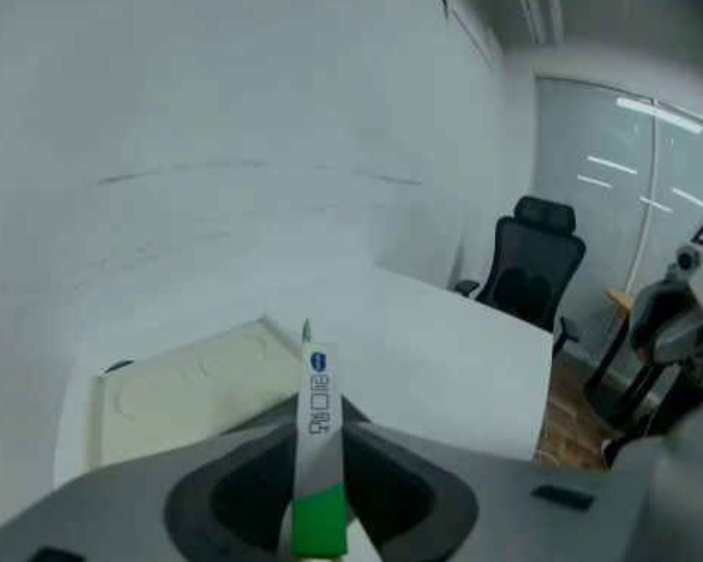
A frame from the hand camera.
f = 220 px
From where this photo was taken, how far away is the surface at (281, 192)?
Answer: 0.493 m.
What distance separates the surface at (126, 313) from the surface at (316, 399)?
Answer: 0.446 m.
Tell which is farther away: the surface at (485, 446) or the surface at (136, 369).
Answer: The surface at (485, 446).
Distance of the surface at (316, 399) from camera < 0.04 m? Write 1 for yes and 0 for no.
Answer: 0
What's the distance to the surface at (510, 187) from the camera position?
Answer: 2.105 m.
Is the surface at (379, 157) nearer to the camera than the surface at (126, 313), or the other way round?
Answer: The surface at (126, 313).
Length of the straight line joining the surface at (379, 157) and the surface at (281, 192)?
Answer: 0.366 m.
